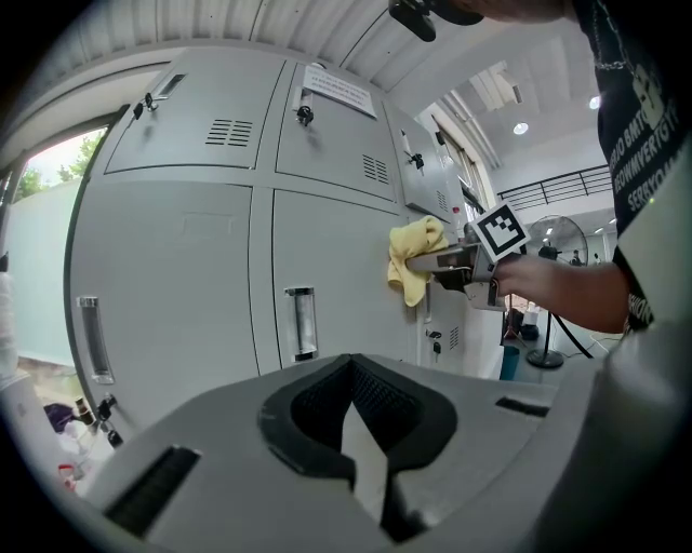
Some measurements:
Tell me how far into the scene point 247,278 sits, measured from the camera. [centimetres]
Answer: The depth is 19.0 centimetres.
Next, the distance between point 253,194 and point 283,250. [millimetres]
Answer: Approximately 91 millimetres.
